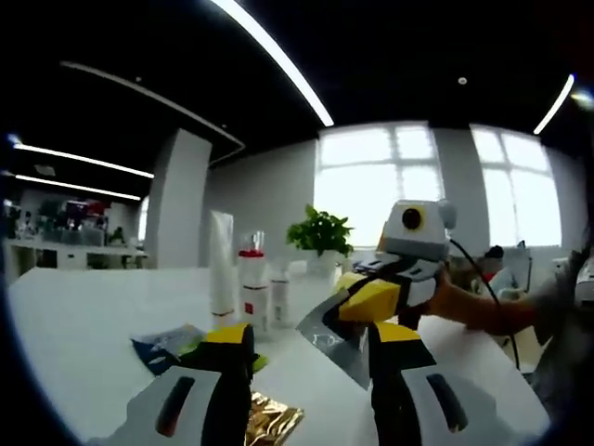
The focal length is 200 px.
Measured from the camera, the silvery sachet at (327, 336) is 10.6 cm away.
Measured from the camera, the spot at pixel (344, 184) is 251.8 cm away.
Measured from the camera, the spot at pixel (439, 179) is 200.2 cm away.
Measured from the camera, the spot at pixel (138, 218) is 349.9 cm away.
